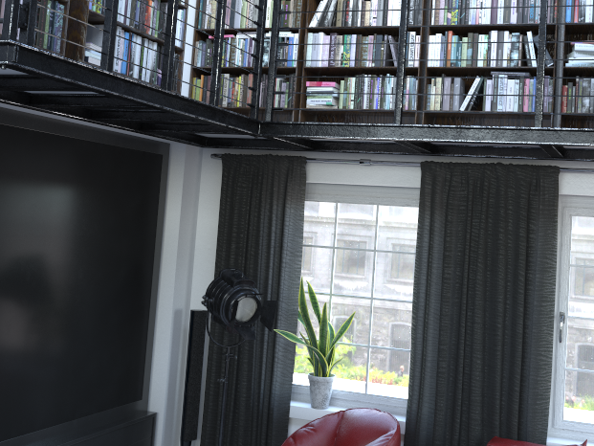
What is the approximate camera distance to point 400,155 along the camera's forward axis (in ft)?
19.5

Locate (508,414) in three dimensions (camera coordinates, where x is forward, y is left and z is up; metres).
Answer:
(5.50, -1.37, -1.24)

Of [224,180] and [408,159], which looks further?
[224,180]

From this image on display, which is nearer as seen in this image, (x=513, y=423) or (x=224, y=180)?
(x=513, y=423)

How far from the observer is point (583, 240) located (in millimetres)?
5583

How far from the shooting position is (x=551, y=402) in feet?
18.5

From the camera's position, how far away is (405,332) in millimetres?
6058

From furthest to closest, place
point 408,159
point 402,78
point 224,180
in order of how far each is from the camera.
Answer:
point 224,180 → point 408,159 → point 402,78

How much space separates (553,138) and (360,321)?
7.14 ft

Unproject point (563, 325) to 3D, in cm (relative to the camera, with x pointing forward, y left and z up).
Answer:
(560, -178, -69)

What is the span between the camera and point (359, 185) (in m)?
6.20

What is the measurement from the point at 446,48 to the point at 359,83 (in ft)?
2.15

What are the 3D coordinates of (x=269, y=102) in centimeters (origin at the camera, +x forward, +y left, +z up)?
(533, 17, 76)

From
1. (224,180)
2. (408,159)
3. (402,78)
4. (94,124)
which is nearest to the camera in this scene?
(402,78)

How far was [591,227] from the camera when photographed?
5.56m

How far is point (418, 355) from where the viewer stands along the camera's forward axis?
5.78m

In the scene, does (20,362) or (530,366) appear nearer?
(20,362)

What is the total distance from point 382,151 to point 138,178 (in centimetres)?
172

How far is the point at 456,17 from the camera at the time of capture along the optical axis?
5.54 m

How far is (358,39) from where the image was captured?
19.1 ft

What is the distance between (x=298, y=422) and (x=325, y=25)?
2.84 meters

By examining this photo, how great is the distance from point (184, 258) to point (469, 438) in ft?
7.96

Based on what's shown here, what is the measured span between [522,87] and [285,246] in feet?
6.71
